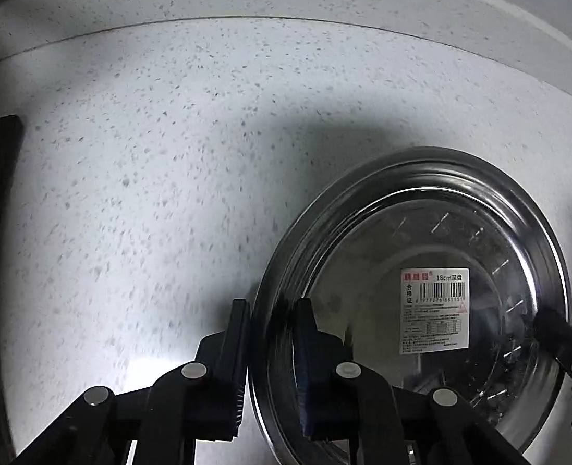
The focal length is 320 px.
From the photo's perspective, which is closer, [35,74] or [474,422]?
[474,422]

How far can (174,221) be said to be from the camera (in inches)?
6.01

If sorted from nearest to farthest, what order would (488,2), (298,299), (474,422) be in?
(474,422) < (298,299) < (488,2)

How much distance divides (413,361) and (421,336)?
0.041ft

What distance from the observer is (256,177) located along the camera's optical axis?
157 millimetres

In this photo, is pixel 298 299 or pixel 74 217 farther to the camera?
pixel 74 217

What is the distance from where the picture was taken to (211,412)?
69mm

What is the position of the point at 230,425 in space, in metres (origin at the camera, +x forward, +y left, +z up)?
(0.068, 0.013, -0.048)

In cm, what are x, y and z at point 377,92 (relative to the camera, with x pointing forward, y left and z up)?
(17.1, -5.5, 8.3)

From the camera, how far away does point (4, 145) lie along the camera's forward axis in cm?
14.9

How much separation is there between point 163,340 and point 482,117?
0.236 meters

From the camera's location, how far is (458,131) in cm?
17.1

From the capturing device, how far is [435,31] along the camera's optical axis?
0.178 metres

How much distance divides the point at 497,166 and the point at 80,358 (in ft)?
0.892

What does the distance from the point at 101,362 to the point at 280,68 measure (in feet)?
0.636

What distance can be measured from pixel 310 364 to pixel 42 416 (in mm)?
175

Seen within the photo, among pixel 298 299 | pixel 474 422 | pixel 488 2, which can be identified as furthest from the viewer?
pixel 488 2

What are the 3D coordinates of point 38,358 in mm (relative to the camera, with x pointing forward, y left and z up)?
(132, 141, -75)

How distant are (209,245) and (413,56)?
0.588 ft

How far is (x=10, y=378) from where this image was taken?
126 millimetres

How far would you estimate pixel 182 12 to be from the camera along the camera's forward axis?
0.552ft

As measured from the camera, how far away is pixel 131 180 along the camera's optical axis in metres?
0.154

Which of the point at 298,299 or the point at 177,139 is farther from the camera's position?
the point at 177,139
